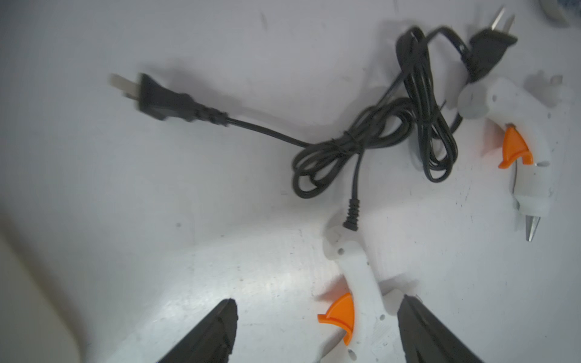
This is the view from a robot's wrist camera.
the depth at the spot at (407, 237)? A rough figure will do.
0.18 m

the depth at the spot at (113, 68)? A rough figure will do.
0.12 m

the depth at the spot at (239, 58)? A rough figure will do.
0.14 m

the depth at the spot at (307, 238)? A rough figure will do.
0.16 m

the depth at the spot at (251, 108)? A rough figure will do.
0.14 m

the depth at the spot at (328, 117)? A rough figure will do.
0.15 m

